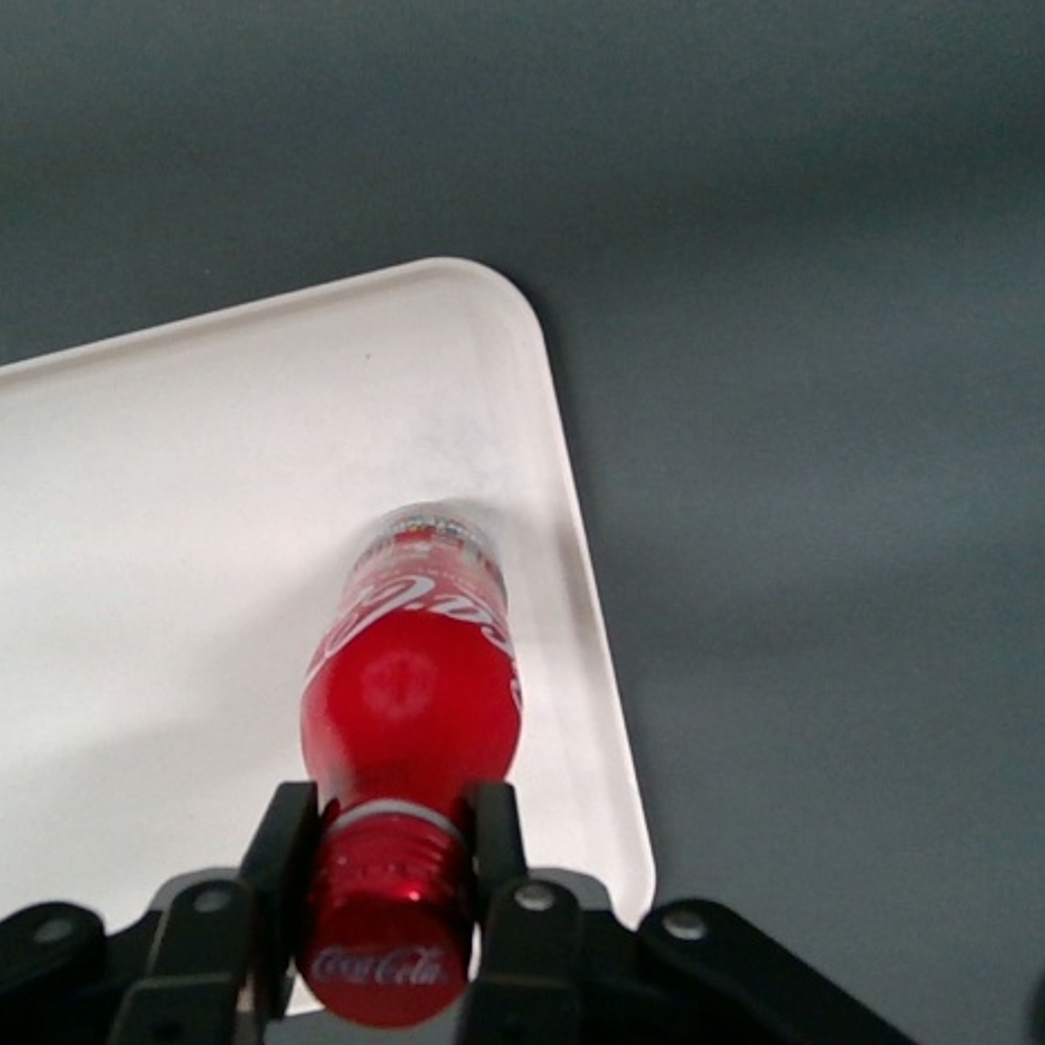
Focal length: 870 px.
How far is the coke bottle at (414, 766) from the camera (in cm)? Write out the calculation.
Real size ~ 3.9 cm
Edges: (308, 764), (507, 768)
Size in pixels = sqrt((507 - 308)**2 + (768 - 764)**2) = 199 px
Distance from the camera = focal length * real size / size in pixels = 870 * 3.9 / 199 = 17.1 cm
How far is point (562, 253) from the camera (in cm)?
29.8
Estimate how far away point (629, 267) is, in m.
0.30
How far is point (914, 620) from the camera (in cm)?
31.7
